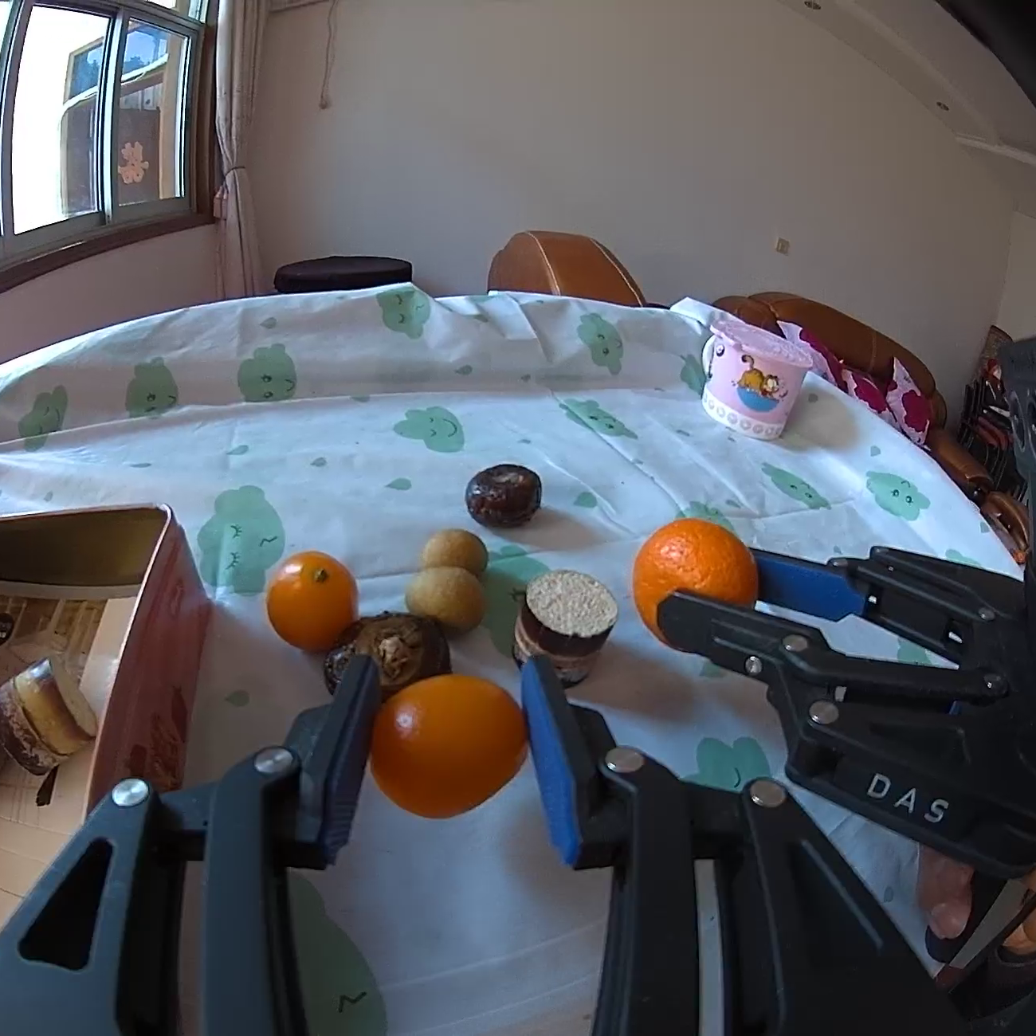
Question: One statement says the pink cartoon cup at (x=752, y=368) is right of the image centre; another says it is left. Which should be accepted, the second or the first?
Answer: the first

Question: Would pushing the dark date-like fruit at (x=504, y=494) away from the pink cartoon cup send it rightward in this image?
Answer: no

